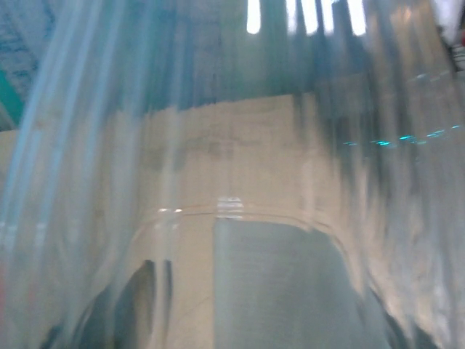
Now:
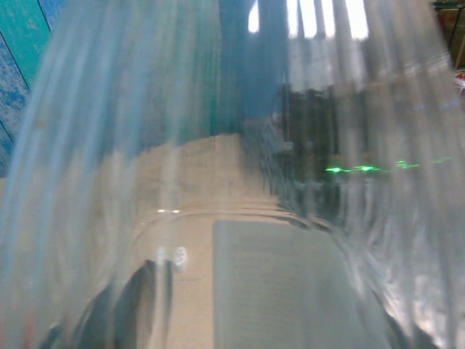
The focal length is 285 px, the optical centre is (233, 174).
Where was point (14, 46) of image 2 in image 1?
out of view
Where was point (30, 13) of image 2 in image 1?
out of view
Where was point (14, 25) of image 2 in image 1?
out of view
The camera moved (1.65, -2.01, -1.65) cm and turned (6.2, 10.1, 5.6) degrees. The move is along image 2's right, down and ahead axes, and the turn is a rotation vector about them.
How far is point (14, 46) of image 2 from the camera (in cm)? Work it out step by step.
In image 1: out of view, so can't triangulate
Depth by eye ~ 51.7 cm
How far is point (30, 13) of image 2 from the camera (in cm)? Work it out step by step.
In image 1: out of view, so can't triangulate
Depth by eye ~ 49.8 cm
